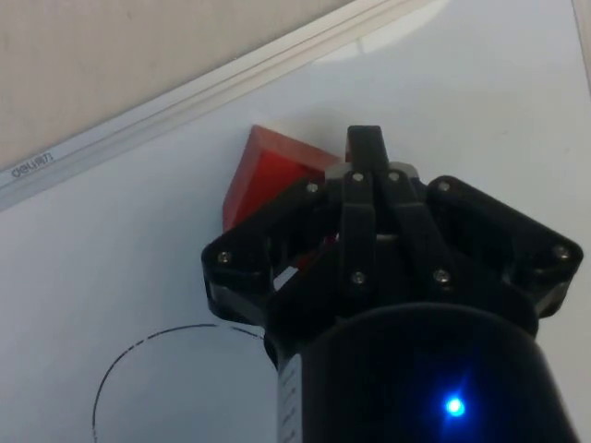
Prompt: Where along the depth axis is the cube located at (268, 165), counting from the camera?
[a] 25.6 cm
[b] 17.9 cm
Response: [a] 25.6 cm

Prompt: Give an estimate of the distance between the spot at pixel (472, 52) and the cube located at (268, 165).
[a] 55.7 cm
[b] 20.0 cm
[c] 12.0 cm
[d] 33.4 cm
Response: [c] 12.0 cm

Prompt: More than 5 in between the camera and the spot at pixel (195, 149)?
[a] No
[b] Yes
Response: [b] Yes

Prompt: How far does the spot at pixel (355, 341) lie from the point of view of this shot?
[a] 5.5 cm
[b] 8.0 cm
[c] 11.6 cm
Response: [c] 11.6 cm

